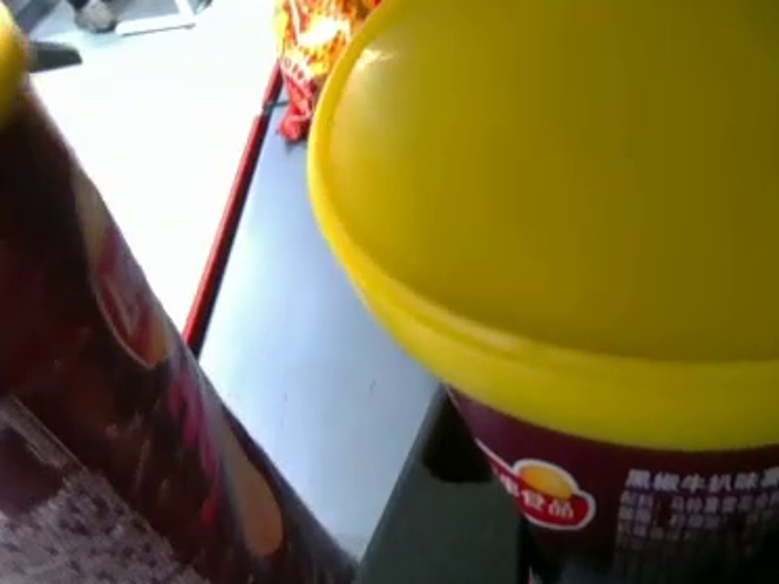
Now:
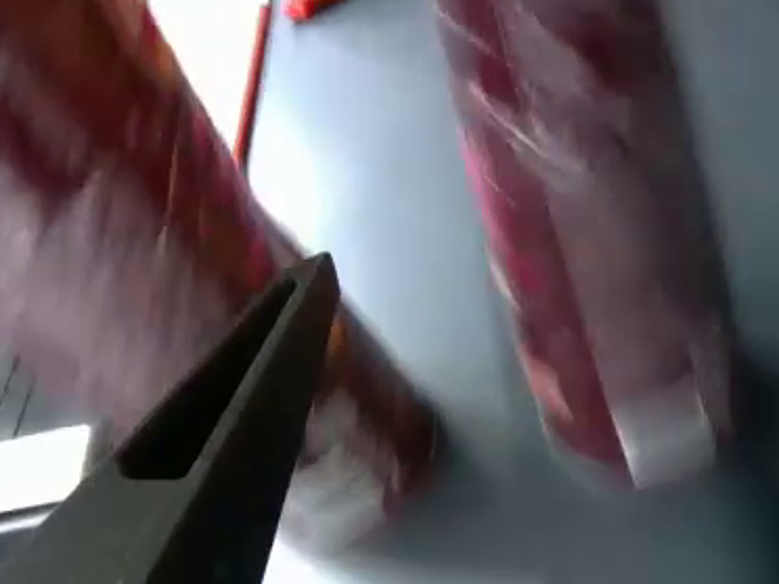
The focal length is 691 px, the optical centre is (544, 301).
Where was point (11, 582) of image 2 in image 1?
on the gripper
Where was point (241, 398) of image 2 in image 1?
on the gripper
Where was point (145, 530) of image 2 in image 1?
on the gripper
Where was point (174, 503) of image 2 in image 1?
on the gripper
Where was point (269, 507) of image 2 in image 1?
on the gripper
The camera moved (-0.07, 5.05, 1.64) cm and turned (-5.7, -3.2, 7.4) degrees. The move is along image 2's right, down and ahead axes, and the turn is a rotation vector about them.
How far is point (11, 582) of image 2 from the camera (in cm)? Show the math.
In image 1: it moves with the camera, so can't triangulate
Depth by eye ~ 6.5 cm
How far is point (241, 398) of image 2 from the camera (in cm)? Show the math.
In image 1: it moves with the camera, so can't triangulate
Depth by eye ~ 8.7 cm
